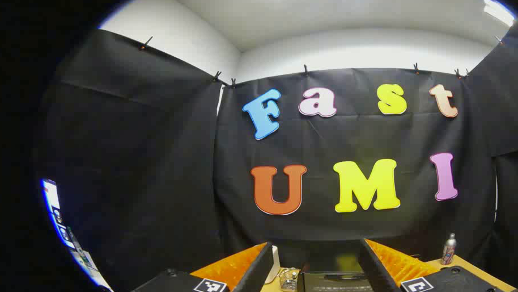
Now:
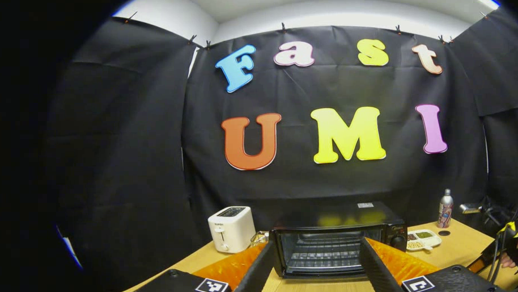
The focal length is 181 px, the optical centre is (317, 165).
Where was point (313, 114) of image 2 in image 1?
[335, 167]
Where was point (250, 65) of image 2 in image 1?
[276, 112]
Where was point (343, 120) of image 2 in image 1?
[363, 172]
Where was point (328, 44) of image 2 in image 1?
[349, 90]
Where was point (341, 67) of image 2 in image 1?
[361, 118]
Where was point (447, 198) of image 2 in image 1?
[451, 241]
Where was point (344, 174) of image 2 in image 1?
[362, 221]
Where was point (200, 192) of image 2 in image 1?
[231, 231]
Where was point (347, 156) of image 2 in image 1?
[365, 206]
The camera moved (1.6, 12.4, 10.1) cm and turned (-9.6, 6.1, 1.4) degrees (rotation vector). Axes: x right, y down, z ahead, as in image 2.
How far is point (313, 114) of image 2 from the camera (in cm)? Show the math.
In image 1: (335, 167)
Lens distortion: too large to triangulate
Depth ≈ 84.9 cm
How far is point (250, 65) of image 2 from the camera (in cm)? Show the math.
In image 1: (276, 112)
Lens distortion: too large to triangulate
Depth ≈ 82.5 cm
